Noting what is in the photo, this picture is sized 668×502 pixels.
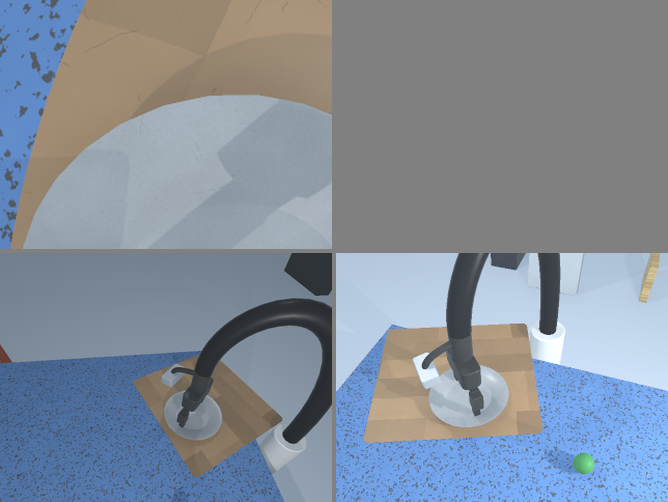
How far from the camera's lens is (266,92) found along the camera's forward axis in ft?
0.410

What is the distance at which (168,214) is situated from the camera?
0.403ft

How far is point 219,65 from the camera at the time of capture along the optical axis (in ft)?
0.418

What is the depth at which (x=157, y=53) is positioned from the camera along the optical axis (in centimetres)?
13.0

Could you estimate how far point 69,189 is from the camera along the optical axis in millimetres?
117

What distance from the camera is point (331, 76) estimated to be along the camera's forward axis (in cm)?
12.2
